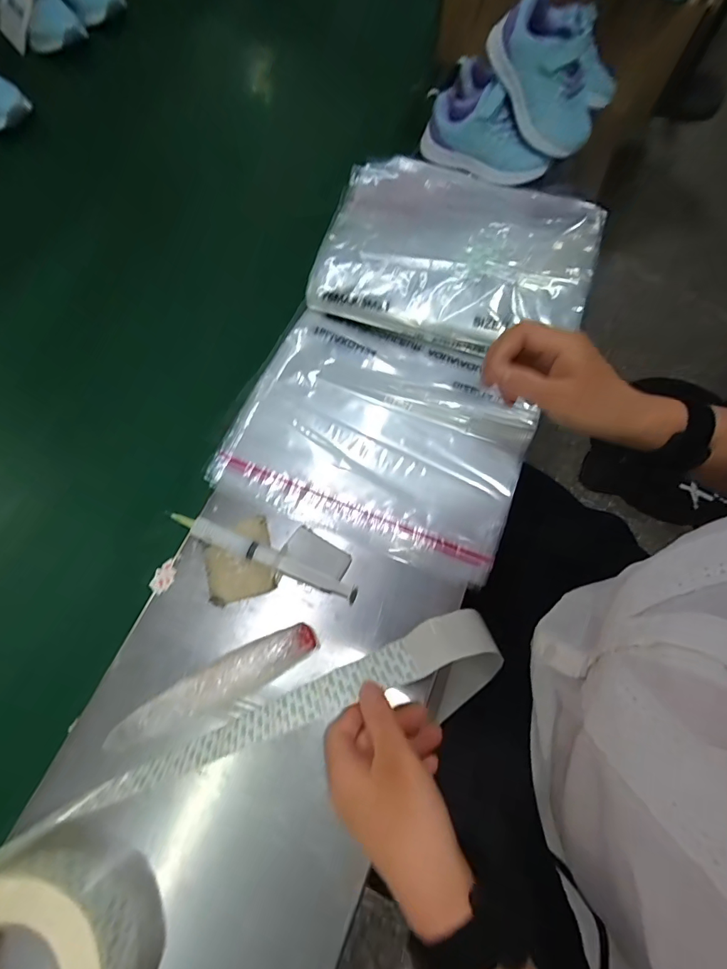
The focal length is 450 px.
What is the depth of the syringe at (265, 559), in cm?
37.5
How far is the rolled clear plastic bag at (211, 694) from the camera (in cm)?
33.6
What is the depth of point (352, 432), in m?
0.42
